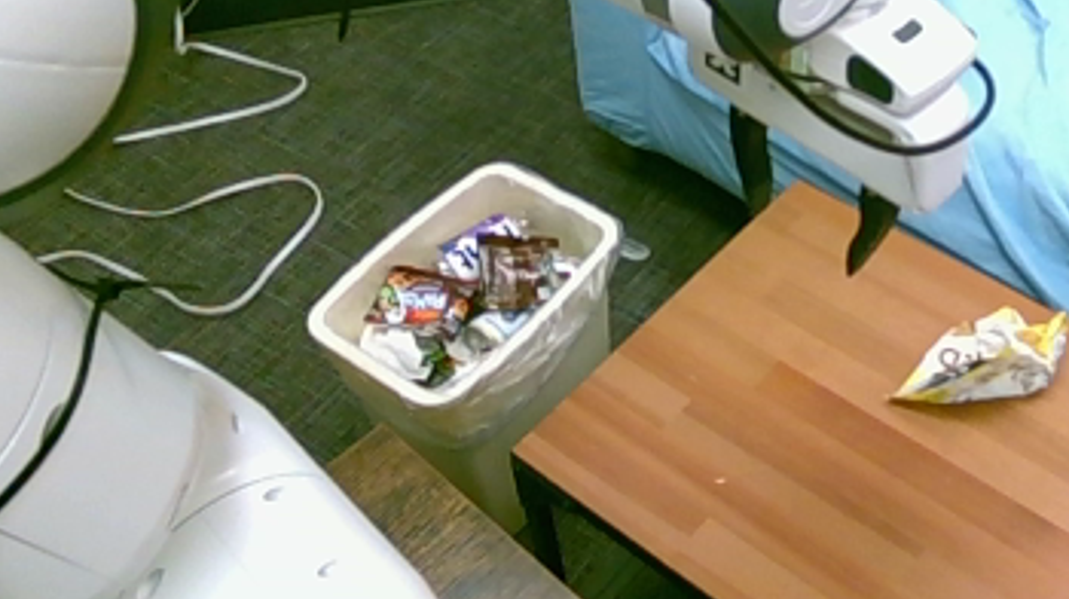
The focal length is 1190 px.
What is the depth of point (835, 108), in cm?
71.7
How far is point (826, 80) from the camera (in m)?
0.702
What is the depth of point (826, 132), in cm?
73.5
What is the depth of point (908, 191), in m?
0.708
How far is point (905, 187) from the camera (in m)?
0.709
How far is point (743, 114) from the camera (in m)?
0.798
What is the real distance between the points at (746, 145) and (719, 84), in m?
0.051
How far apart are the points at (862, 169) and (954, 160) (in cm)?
5.8
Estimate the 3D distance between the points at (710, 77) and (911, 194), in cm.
16.6
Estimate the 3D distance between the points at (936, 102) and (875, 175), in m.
0.070
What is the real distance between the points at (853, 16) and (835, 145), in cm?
10.1
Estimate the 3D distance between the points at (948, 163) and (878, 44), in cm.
8.9
